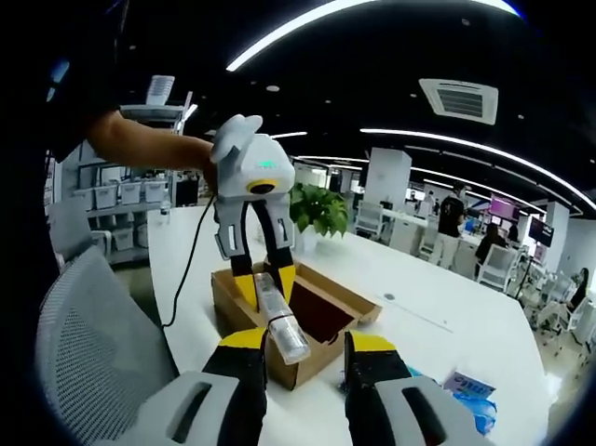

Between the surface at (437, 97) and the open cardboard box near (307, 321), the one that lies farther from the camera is the surface at (437, 97).
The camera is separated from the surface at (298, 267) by 62.7 centimetres.
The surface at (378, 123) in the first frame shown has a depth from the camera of 350.2 centimetres.
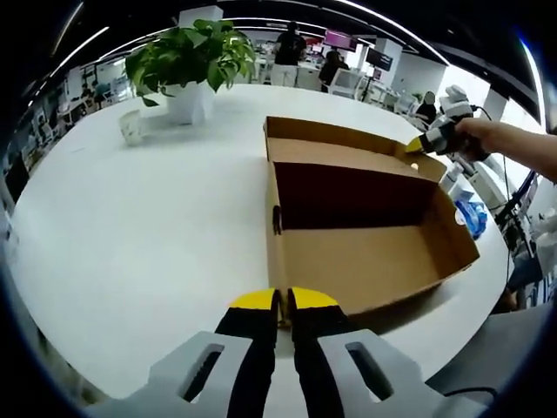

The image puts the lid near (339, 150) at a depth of 31.5 centimetres.
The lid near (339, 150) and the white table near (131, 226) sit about 37.4 centimetres from each other.
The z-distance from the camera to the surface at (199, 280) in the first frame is 50.6 centimetres.
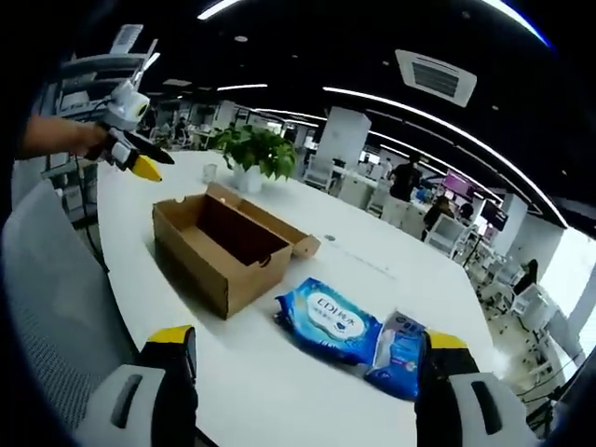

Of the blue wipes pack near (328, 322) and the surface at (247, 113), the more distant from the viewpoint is the surface at (247, 113).
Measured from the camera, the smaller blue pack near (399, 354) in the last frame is 23.3 centimetres away.
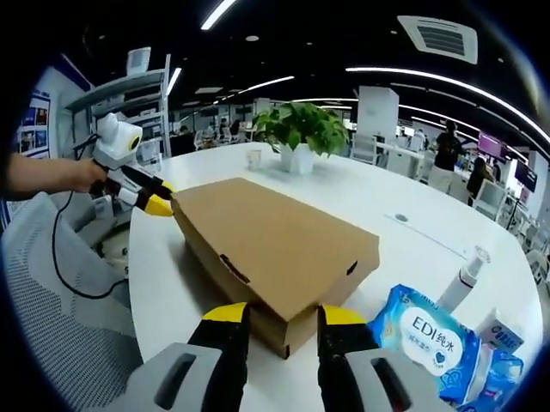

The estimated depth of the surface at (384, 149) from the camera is 280.9 centimetres.
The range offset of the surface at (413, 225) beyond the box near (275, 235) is 22.2 centimetres.
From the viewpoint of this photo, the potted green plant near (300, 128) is 57.8 centimetres away.
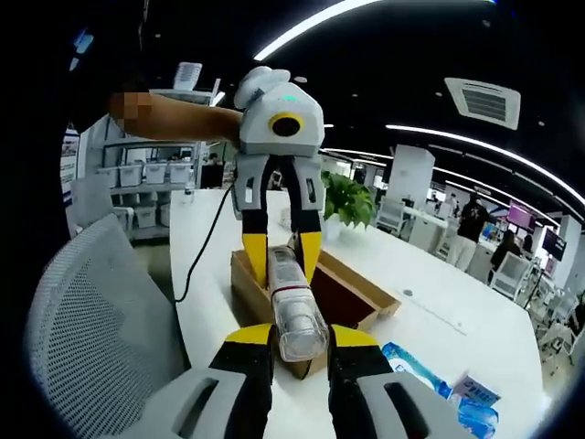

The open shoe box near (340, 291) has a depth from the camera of 36.9 centimetres.
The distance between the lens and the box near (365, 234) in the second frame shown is 24.3 centimetres.
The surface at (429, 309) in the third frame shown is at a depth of 44.7 centimetres.
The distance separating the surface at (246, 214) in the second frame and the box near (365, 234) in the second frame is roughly 17.1 centimetres.
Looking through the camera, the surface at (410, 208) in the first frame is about 493.5 centimetres away.
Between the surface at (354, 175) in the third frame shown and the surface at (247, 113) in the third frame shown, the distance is 415.8 centimetres.
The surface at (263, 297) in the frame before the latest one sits 10.4 centimetres from the camera.
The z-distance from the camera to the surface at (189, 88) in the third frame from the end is 390.3 centimetres.
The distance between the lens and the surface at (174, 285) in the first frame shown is 45.2 centimetres.
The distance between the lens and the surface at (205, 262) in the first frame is 61.5 centimetres.
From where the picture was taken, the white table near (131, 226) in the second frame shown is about 20.6 centimetres away.
